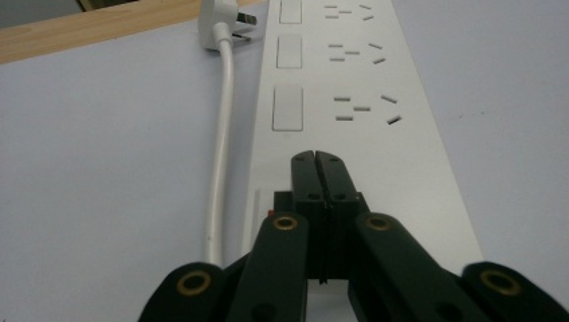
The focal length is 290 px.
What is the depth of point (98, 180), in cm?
14.6
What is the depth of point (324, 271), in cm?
8.0
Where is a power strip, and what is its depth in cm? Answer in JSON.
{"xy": [342, 105], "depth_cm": 14.1}
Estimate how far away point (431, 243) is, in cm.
10.3
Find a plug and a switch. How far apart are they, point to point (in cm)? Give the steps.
Plug: at (220, 15), depth ≈ 18.5 cm
Switch: at (287, 109), depth ≈ 14.0 cm
Gap across the image ≈ 8.0 cm
Depth gap = 18.5 - 14.0 = 4.5 cm
Distance = √(gap across the image² + depth gap²) = √(8.0² + 4.5²) = 9.2 cm
